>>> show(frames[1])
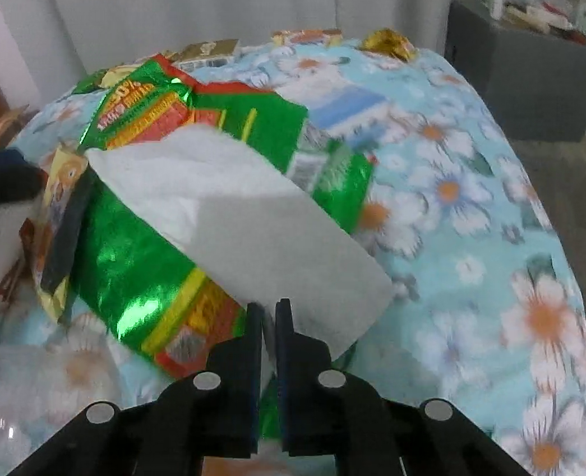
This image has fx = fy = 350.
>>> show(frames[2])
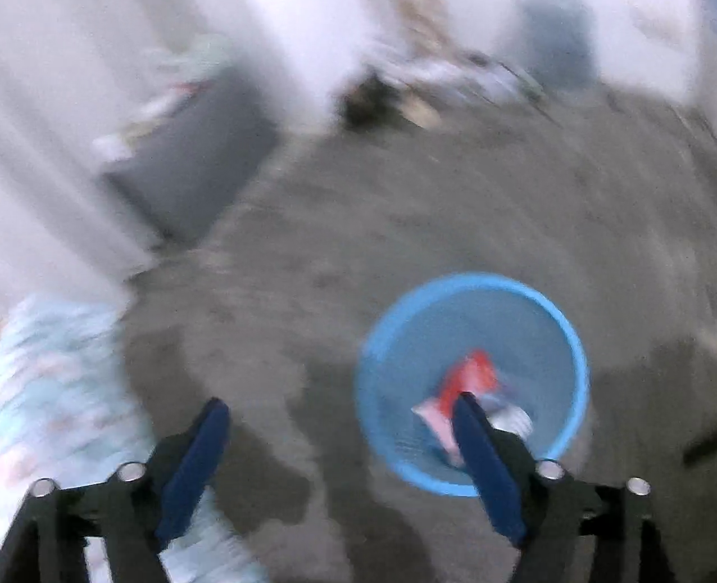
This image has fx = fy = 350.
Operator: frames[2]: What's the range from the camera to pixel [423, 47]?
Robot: The camera sees pixel [423, 47] at a depth of 1.052 meters.
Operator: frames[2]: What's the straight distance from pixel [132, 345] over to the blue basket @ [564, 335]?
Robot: The vector from pixel [132, 345] to the blue basket @ [564, 335] has a length of 1.134 meters.
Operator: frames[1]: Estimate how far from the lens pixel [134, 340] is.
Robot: The depth at pixel [134, 340] is 0.159 meters.
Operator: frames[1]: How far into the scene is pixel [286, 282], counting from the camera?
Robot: Seen from the camera, pixel [286, 282] lies at a depth of 0.136 meters.
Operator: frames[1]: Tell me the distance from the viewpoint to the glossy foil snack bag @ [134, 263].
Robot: The glossy foil snack bag @ [134, 263] lies at roughly 0.172 meters from the camera.
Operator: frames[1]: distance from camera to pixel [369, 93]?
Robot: Pixel [369, 93] is at a depth of 0.238 meters.
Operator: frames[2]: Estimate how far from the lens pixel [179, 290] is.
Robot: Pixel [179, 290] has a depth from the camera of 0.990 meters.
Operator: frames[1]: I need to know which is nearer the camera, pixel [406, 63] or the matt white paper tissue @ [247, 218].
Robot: Out of pixel [406, 63] and the matt white paper tissue @ [247, 218], closest to the camera is the matt white paper tissue @ [247, 218].
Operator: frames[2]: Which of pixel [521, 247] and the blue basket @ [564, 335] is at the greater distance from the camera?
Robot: Of pixel [521, 247] and the blue basket @ [564, 335], the one farther from the camera is pixel [521, 247].
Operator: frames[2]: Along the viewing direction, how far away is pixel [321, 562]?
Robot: In camera coordinates, pixel [321, 562] has a depth of 0.449 meters.
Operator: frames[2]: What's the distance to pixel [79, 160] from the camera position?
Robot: The range from the camera to pixel [79, 160] is 0.849 meters.
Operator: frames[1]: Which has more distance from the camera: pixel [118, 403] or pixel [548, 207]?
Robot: Of the two, pixel [548, 207] and pixel [118, 403], the farther is pixel [548, 207].
